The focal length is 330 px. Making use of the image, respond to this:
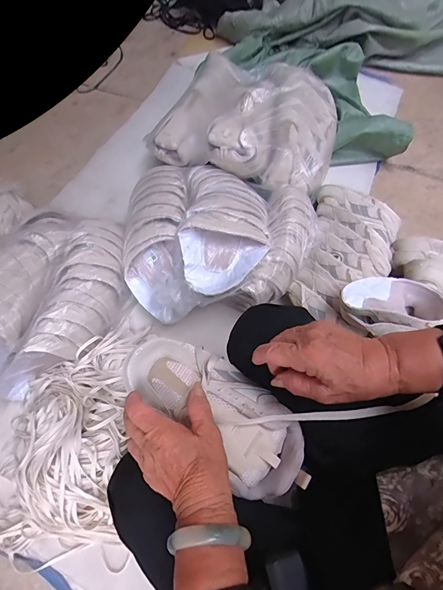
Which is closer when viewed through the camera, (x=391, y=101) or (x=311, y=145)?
(x=311, y=145)

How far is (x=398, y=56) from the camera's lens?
47.70 inches

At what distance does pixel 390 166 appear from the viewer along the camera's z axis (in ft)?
3.442

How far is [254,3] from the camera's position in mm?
1265

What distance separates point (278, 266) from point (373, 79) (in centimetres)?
96.5

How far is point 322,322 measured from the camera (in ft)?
1.054

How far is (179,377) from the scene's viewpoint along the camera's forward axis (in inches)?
14.84

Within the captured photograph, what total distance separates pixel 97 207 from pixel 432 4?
152.6 centimetres

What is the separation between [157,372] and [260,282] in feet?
1.174

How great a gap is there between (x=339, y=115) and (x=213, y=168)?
458 millimetres

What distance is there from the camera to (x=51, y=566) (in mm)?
651

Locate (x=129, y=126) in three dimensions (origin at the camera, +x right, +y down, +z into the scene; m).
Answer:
(-0.298, -0.549, 1.083)

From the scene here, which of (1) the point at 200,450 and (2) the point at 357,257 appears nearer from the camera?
(1) the point at 200,450

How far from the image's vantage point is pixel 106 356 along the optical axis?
28.03 inches

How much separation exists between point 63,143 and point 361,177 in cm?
97.5

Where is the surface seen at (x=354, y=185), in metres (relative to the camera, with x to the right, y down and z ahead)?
(0.417, -0.345, 1.046)

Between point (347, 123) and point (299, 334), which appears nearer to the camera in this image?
point (299, 334)

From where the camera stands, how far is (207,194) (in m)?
0.773

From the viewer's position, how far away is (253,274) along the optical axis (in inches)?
26.63

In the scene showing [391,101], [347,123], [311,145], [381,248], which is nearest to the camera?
[381,248]

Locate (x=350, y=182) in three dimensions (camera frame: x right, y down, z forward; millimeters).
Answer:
(405, -353, 1044)

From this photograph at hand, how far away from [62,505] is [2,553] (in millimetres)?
202

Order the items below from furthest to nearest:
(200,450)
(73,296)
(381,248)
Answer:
(381,248) → (73,296) → (200,450)
